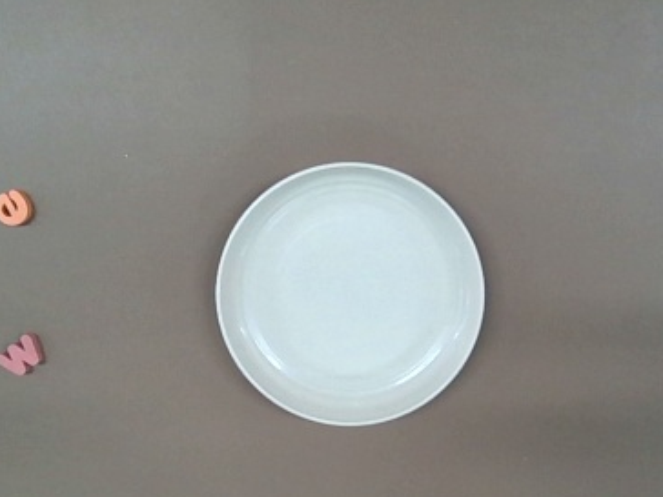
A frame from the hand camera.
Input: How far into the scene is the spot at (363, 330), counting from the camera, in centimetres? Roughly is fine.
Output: 54 cm.
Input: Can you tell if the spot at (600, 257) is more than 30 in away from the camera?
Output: No.
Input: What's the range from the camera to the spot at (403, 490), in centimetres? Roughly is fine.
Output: 56 cm.
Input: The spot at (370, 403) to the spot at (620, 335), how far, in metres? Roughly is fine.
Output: 0.20 m.
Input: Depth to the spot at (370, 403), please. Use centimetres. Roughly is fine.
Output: 54 cm.
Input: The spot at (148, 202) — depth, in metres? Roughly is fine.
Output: 0.54 m.
